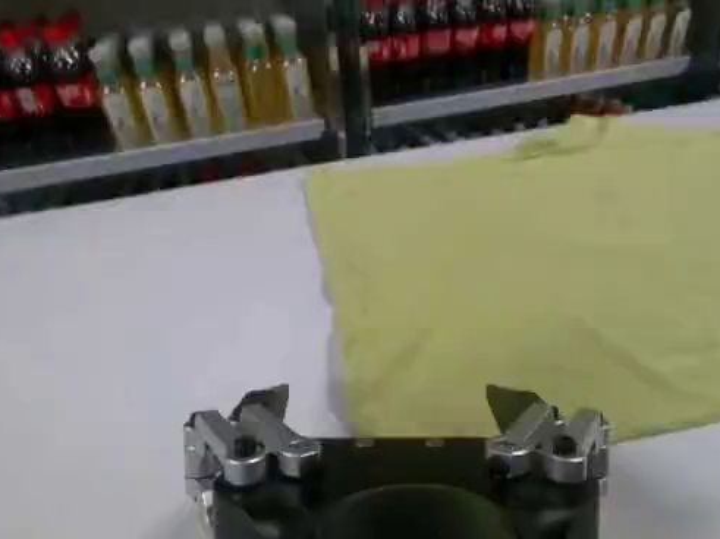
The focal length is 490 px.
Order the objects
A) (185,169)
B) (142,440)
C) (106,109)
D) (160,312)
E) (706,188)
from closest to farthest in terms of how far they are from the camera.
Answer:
(142,440), (160,312), (706,188), (106,109), (185,169)

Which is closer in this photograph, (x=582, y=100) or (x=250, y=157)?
(x=250, y=157)

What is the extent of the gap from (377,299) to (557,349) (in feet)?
0.407

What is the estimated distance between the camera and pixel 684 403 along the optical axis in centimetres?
24.3

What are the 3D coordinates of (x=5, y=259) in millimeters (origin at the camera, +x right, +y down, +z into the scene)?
(-331, -9, 449)

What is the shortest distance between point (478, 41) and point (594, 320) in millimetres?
988

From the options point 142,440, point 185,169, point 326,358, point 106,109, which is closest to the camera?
point 142,440

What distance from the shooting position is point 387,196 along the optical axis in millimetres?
500

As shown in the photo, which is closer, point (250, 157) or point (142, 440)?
point (142, 440)

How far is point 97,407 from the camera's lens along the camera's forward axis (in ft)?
0.900

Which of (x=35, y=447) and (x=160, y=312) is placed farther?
(x=160, y=312)

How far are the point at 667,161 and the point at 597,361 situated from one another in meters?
0.362

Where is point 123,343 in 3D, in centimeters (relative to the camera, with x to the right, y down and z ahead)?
(-15.9, 5.0, 32.4)

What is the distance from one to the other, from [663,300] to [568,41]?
106.8 cm

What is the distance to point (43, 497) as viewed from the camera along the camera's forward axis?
226 millimetres

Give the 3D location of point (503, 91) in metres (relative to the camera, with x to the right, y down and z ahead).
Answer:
(0.342, -0.424, 1.154)

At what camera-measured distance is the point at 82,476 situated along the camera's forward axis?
0.767 ft

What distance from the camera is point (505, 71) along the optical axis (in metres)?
1.174

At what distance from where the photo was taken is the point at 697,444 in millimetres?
222

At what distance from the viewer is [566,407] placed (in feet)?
0.814

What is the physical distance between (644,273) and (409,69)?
2.923 ft

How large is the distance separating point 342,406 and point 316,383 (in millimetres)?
25

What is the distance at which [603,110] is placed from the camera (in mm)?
1348
